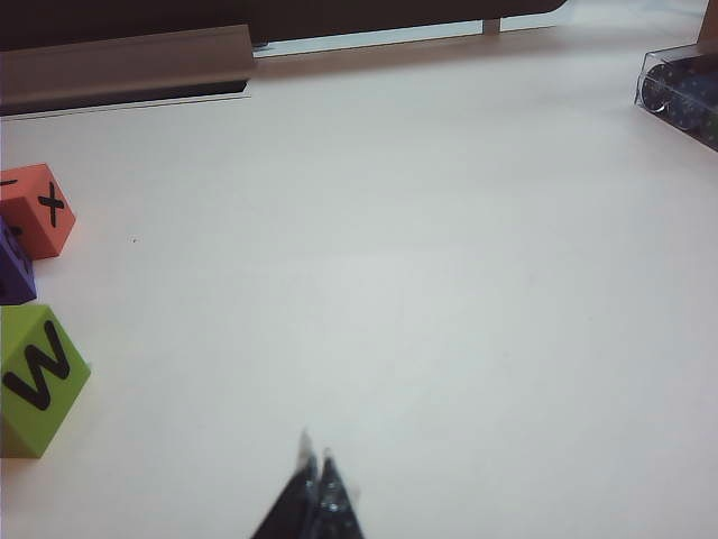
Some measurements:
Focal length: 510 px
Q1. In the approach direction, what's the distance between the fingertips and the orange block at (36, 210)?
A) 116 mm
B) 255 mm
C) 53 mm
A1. B)

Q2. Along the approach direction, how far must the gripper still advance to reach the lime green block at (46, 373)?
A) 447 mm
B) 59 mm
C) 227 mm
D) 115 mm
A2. D)

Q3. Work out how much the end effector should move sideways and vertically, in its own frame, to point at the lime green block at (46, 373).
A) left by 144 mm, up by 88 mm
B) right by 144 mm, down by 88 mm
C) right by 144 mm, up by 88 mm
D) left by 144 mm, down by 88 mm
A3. D)

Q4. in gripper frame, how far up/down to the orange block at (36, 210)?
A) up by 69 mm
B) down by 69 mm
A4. B)

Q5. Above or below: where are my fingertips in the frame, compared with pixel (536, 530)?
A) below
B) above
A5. B)

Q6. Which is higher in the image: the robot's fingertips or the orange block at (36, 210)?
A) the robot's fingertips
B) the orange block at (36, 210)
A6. B)

